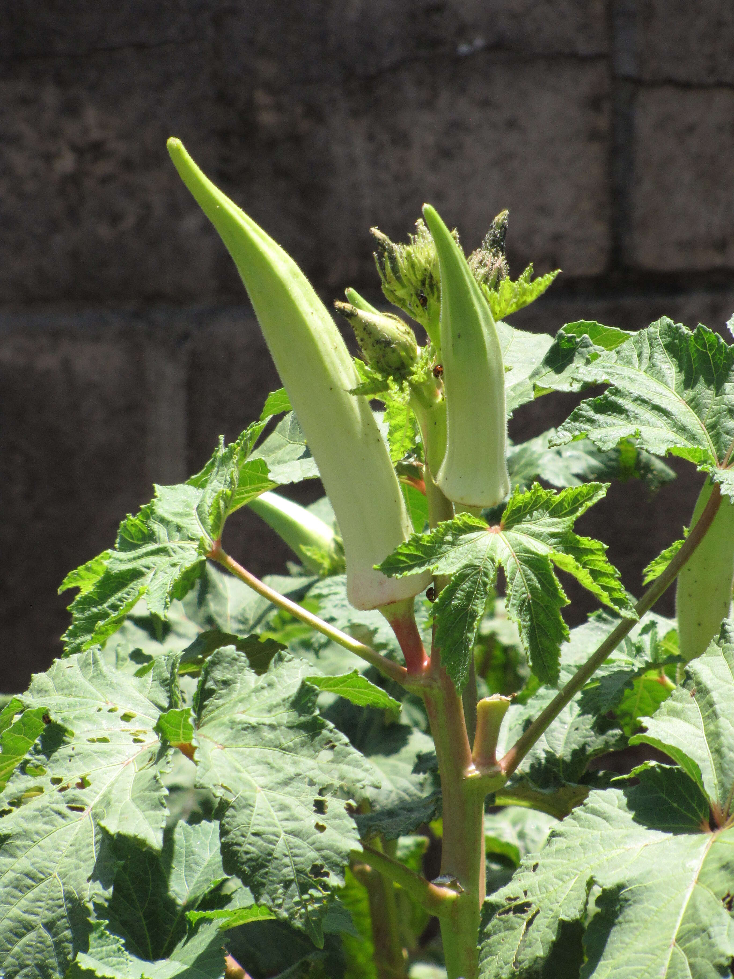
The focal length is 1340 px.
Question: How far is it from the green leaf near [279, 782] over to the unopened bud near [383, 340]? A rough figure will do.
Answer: approx. 139mm

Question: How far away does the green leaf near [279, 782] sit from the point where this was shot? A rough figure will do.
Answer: approx. 411mm

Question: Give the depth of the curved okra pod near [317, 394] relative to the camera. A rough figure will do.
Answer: approx. 449mm

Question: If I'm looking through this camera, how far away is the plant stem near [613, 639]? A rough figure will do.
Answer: approx. 443mm

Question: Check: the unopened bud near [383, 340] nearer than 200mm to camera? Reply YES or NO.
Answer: NO

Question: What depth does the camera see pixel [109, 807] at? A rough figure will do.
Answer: approx. 413mm

